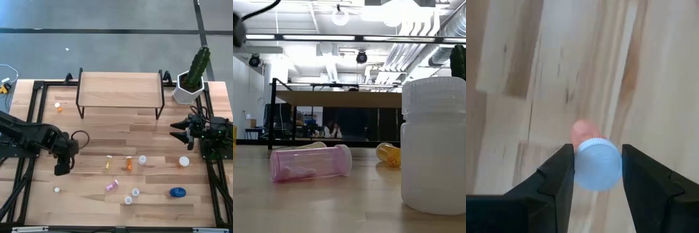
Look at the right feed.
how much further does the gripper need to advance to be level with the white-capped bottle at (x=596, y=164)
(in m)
Something like 0.012 m.
